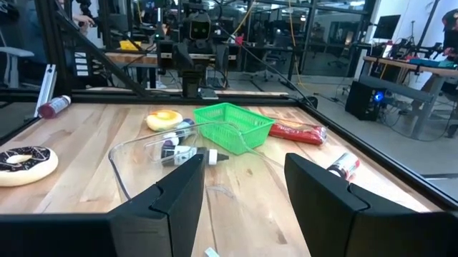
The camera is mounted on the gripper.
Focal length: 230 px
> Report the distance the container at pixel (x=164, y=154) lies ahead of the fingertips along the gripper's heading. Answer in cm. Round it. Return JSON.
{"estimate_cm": 26}
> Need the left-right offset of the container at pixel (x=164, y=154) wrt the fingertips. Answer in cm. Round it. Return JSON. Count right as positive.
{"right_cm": -12}
